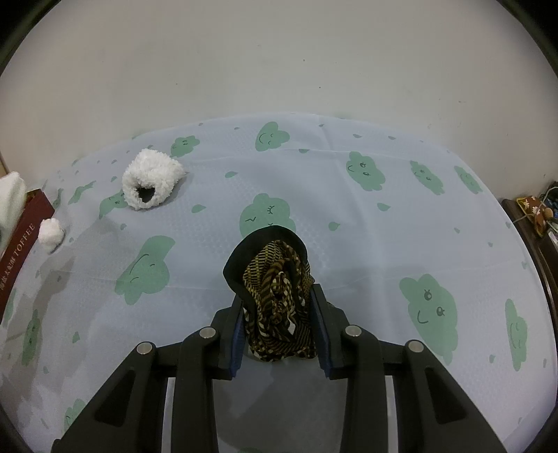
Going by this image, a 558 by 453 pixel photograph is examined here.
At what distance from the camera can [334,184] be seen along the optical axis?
7.73 inches

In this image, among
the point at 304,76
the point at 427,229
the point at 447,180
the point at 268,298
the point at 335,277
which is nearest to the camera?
the point at 268,298

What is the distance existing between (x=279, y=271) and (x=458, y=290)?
0.135 meters

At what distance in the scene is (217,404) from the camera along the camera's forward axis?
8.0 cm

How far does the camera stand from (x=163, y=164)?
0.601 feet

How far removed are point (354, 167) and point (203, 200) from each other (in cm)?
15.9

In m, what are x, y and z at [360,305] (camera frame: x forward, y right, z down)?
(0.116, 0.049, 0.044)

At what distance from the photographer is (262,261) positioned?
0.097 m

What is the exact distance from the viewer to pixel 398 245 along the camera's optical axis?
14.5 centimetres

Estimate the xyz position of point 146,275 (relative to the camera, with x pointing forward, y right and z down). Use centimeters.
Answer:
(13.4, -9.5, 3.3)

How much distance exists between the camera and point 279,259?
0.099 metres

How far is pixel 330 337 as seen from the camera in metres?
0.073

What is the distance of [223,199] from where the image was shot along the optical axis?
18.7 centimetres

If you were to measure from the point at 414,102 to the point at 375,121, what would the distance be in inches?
3.45

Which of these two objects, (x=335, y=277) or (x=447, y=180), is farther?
(x=447, y=180)

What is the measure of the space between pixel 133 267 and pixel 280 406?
14.0 cm

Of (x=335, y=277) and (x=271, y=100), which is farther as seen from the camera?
(x=271, y=100)
